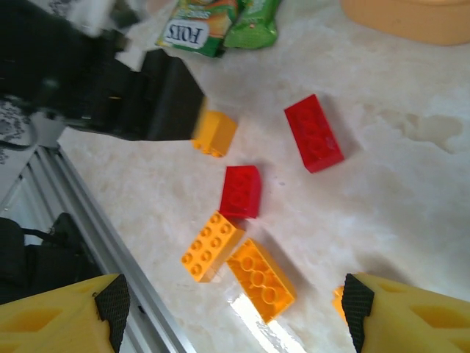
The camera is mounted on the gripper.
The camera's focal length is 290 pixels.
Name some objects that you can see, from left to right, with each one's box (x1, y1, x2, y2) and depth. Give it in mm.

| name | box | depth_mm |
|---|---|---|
| green snack packet | [156, 0, 240, 57] | 375 |
| orange toy brick | [181, 211, 245, 282] | 271 |
| red toy brick | [220, 165, 261, 218] | 268 |
| green snack packet | [224, 0, 281, 49] | 338 |
| orange toy brick | [227, 239, 297, 324] | 232 |
| red toy brick | [285, 95, 344, 173] | 244 |
| orange toy brick | [332, 286, 347, 323] | 197 |

